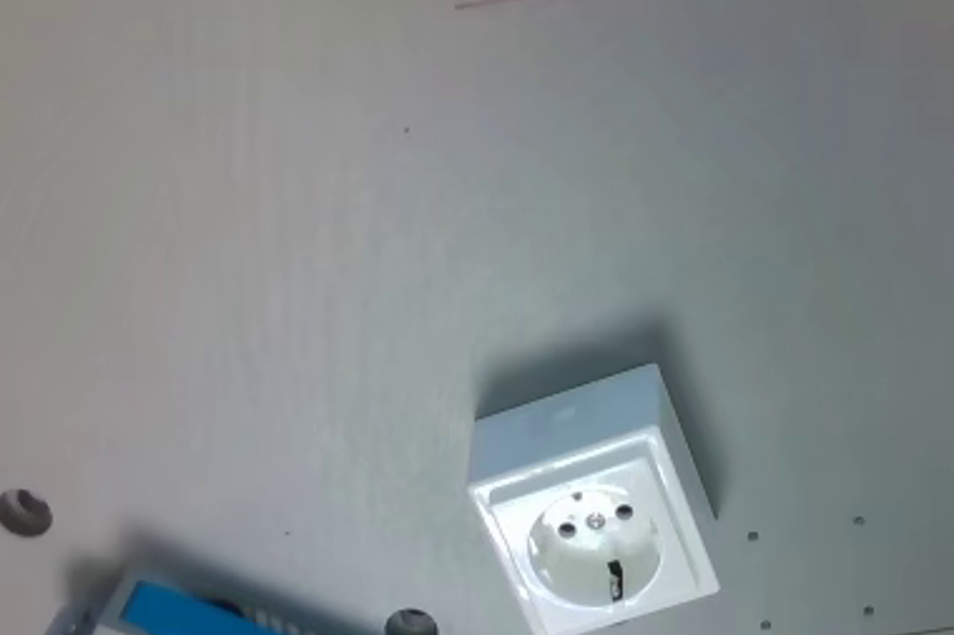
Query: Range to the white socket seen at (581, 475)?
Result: 0.447 meters.
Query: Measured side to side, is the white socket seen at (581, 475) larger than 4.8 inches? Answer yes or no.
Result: No.
